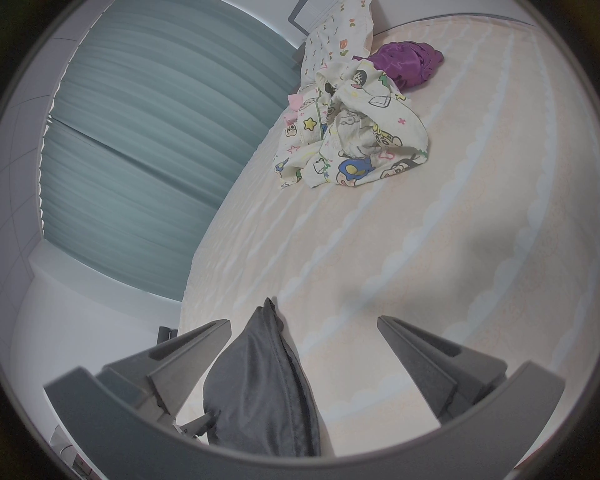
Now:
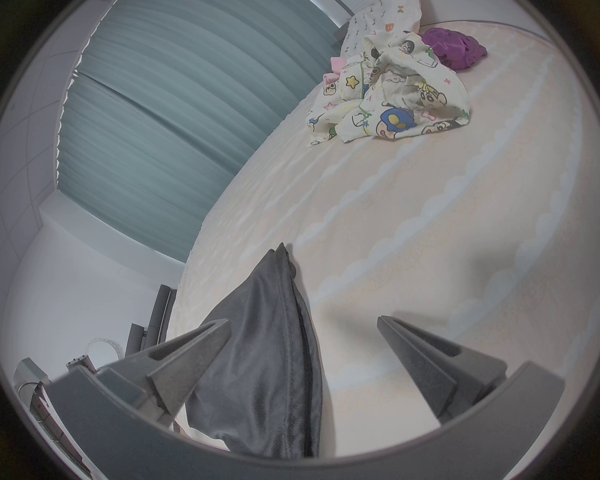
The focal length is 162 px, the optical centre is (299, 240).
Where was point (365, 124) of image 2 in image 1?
[325, 174]
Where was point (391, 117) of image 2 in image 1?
[348, 168]
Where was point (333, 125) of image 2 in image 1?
[298, 168]
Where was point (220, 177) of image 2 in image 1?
[201, 212]
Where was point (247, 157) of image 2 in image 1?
[225, 191]
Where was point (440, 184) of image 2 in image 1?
[398, 239]
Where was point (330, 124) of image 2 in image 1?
[295, 168]
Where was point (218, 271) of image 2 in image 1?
[215, 318]
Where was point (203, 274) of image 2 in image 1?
[201, 318]
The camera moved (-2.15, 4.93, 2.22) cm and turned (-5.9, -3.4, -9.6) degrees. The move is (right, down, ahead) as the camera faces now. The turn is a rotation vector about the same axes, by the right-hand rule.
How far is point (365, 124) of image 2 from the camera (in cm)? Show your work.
In image 1: (325, 174)
Lens distortion: too large to triangulate
Estimated depth ≈ 17.4 cm
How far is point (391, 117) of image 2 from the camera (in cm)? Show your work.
In image 1: (348, 168)
Lens distortion: too large to triangulate
Estimated depth ≈ 14.3 cm
